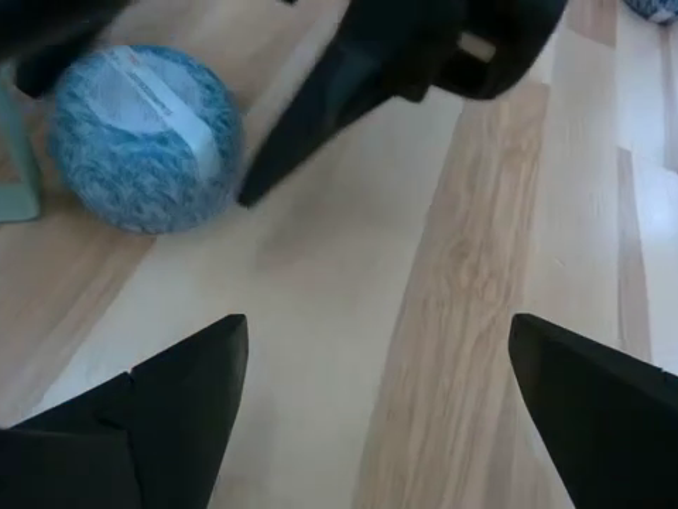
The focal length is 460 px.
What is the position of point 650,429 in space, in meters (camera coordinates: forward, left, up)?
(0.065, -0.045, -0.025)

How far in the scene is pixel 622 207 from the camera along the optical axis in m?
0.25

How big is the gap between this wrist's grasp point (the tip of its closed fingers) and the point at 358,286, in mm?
71

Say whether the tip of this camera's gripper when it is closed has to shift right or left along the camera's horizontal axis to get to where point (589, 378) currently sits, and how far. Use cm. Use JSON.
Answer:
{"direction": "right", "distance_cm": 3.3}

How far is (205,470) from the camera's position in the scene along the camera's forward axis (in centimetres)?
8.3

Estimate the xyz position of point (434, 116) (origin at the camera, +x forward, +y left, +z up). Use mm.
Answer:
(248, -51, 75)

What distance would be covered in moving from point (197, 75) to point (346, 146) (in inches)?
3.03

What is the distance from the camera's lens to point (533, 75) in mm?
297

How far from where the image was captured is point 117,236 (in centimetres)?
16.2

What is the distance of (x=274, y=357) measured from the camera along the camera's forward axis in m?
0.16

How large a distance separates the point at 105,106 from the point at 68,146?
0.02 m

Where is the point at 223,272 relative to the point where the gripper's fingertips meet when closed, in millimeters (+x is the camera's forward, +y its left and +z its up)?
(57, 52, 14)

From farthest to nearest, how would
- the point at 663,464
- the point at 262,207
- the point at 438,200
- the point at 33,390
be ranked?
the point at 438,200 → the point at 262,207 → the point at 33,390 → the point at 663,464

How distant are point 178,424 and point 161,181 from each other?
0.332 ft

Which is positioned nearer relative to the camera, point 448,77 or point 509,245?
point 448,77

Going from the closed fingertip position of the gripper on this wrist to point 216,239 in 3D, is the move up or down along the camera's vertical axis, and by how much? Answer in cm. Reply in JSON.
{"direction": "up", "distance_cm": 2.6}

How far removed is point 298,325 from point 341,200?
62 millimetres

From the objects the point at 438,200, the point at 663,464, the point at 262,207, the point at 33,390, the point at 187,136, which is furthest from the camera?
the point at 438,200

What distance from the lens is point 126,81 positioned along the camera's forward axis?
6.03 inches

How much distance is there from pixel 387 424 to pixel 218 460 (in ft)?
0.26

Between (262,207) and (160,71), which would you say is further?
(262,207)

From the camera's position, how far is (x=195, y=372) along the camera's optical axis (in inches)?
3.03

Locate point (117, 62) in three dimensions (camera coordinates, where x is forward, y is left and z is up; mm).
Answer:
(156, 75, 65)

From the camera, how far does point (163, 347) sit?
147 millimetres

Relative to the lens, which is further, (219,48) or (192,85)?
(219,48)

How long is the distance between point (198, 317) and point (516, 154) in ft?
0.62

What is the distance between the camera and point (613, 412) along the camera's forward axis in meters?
0.07
